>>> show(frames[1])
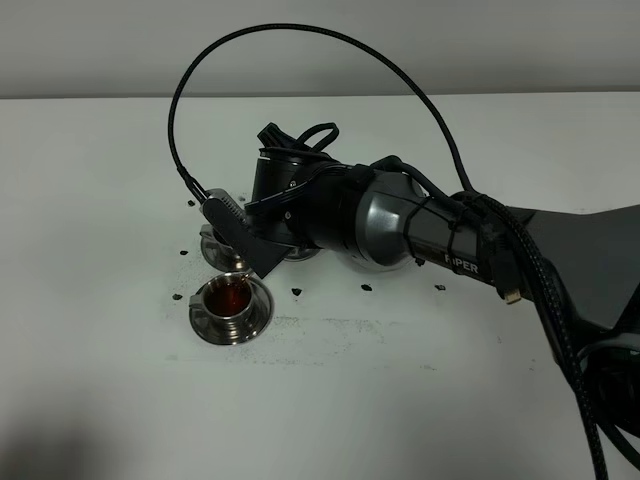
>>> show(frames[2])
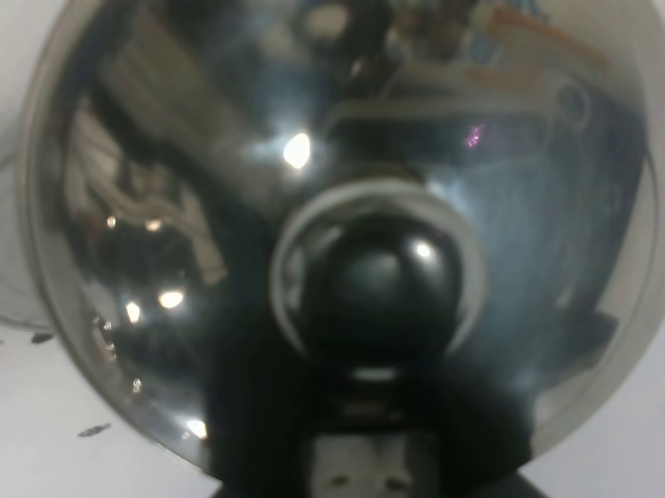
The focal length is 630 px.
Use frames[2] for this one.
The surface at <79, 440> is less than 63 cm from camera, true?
Yep.
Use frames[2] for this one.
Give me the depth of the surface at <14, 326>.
23.0 cm.
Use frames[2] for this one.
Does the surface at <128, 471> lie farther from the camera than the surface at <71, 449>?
Yep.
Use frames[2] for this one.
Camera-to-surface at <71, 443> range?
31.9 cm.
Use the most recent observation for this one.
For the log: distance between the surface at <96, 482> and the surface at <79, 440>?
5.8 cm.
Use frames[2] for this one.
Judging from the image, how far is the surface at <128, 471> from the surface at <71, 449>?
6.1 cm.
